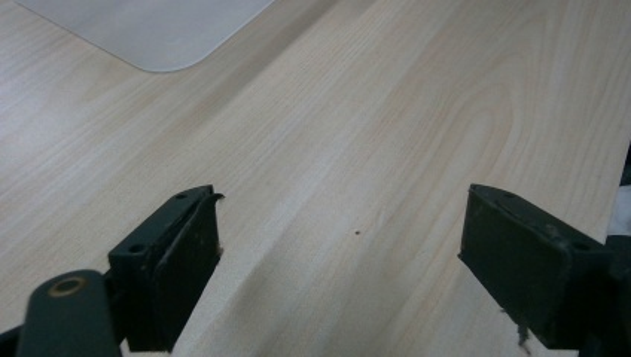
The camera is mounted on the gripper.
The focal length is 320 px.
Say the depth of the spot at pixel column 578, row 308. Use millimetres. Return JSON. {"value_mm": 63}
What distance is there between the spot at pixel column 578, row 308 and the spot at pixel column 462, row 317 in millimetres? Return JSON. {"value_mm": 59}
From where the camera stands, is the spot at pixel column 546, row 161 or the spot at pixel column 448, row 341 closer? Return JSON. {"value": "spot at pixel column 448, row 341"}
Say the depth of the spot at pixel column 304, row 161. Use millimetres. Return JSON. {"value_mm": 152}
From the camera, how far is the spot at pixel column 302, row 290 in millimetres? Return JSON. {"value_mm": 122}
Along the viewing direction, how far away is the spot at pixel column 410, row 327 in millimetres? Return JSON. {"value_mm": 115}
